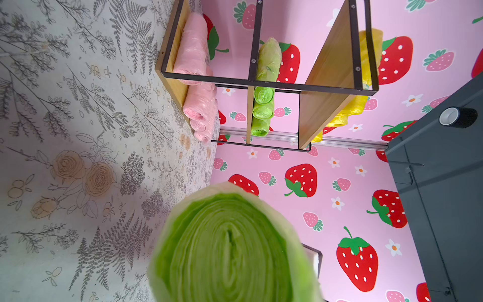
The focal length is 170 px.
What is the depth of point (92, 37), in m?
0.177
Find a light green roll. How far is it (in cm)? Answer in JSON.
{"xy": [262, 112], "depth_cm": 39.4}
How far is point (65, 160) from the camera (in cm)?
16.1
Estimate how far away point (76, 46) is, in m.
0.162
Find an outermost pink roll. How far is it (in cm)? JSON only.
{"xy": [190, 64], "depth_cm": 32.0}
